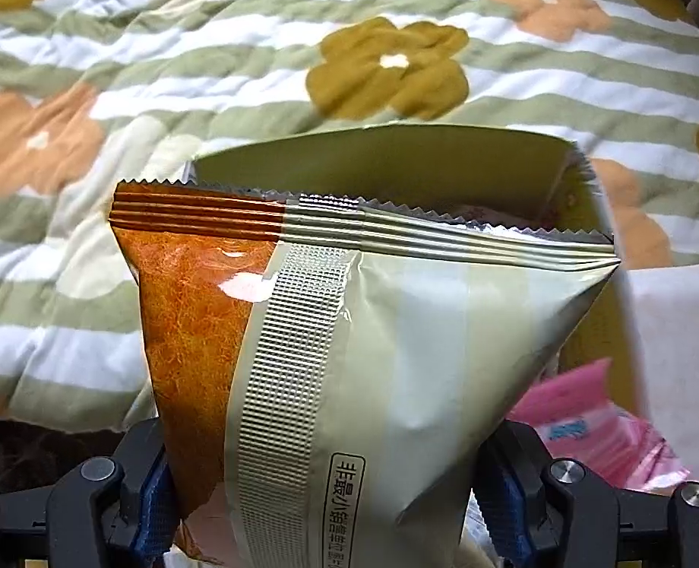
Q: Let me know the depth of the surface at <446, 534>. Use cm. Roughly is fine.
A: 10cm
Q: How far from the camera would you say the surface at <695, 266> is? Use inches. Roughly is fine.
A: 16in
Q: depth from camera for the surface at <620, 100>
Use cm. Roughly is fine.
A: 70cm
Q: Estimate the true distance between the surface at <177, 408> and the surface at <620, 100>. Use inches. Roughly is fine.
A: 34in
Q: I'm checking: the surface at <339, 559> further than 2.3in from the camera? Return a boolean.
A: True
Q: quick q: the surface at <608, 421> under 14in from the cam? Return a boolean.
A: True
